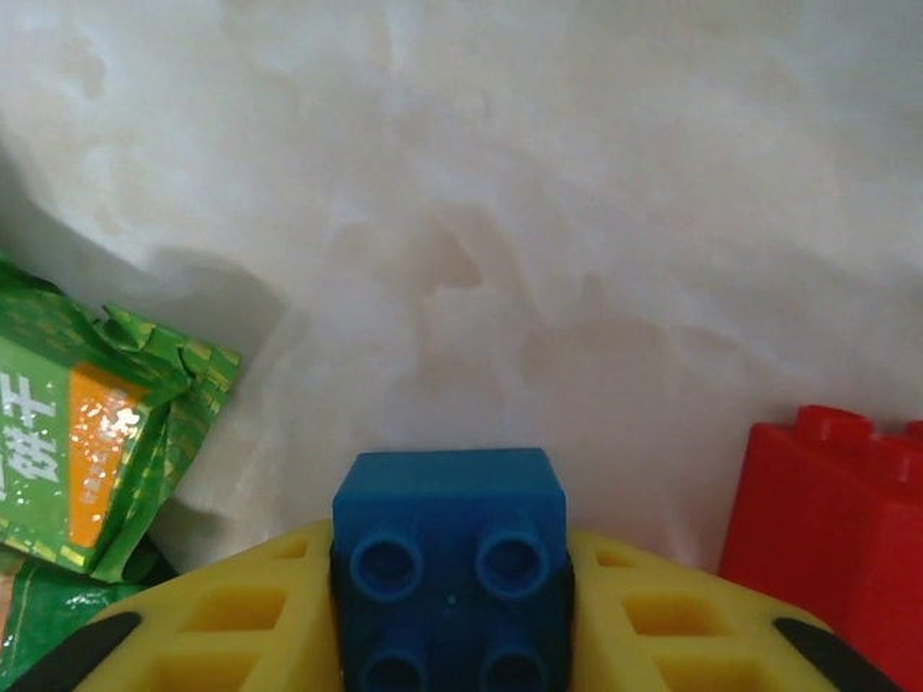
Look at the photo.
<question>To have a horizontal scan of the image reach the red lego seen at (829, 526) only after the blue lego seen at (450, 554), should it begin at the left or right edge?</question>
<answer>left</answer>
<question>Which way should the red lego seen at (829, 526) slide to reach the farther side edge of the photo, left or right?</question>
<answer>left</answer>
